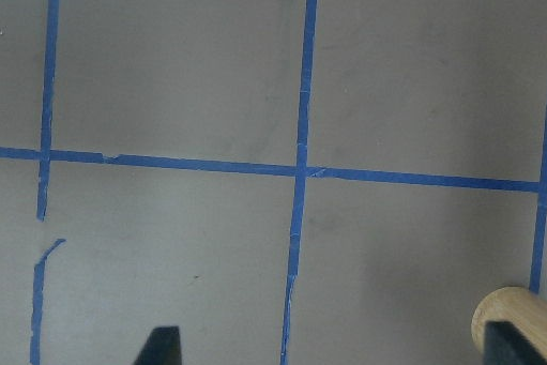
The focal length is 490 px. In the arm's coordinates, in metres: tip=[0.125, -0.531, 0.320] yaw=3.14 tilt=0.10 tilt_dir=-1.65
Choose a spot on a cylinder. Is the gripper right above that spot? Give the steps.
Cylinder: at (537, 325)
Where the gripper would land: (303, 217)
Error right in the picture ≈ 0.186 m
Error up in the picture ≈ -0.083 m
Picture right, in the arm's axes = (cos(yaw), sin(yaw)) = (cos(3.14), sin(3.14)) = (-1.000, 0.002)
Picture up, in the arm's axes = (-sin(yaw), cos(yaw)) = (-0.002, -1.000)
Move = error right · picture right + error up · picture up = 0.186 · (-1.000, 0.002) + (-0.083) · (-0.002, -1.000) = (-0.186, 0.083) m
Target = tip + move = (0.125, -0.531) + (-0.186, 0.083) = (-0.061, -0.448) m
Length of the move = √((-0.186)² + 0.083²) = 0.204 m
Lined up (within 0.02 m)? 0.204 ≥ 0.02, so no
